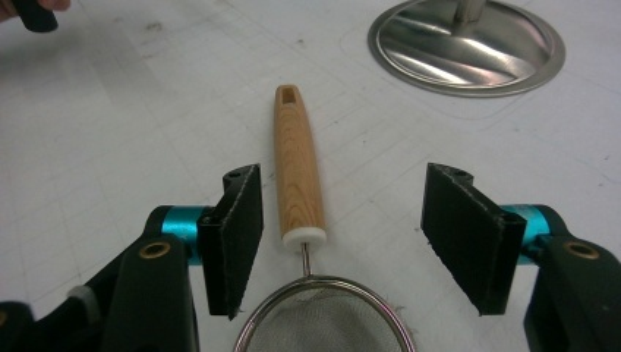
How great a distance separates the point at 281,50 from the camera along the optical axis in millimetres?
274

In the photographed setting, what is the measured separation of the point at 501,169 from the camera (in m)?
0.179

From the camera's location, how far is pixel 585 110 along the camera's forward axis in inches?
7.96

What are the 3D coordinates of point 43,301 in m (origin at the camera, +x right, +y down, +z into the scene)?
(-0.129, 0.061, 0.152)

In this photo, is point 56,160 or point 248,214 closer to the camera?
point 248,214

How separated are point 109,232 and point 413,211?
166 mm

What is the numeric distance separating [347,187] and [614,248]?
0.127 meters

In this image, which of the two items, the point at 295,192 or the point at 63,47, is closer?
the point at 295,192

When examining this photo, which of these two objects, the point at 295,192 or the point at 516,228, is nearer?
the point at 516,228

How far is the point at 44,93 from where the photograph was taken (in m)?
0.264

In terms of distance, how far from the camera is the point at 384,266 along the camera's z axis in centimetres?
15.0

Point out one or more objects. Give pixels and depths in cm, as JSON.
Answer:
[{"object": "strainer", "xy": [299, 220], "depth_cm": 14.5}]

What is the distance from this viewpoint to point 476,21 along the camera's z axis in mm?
245

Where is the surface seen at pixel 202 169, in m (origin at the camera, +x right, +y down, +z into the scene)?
(-0.066, -0.004, 0.197)

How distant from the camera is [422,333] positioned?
0.132 metres

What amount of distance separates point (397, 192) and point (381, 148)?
0.033m

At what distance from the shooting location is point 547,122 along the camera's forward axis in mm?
199

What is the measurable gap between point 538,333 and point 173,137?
0.215m
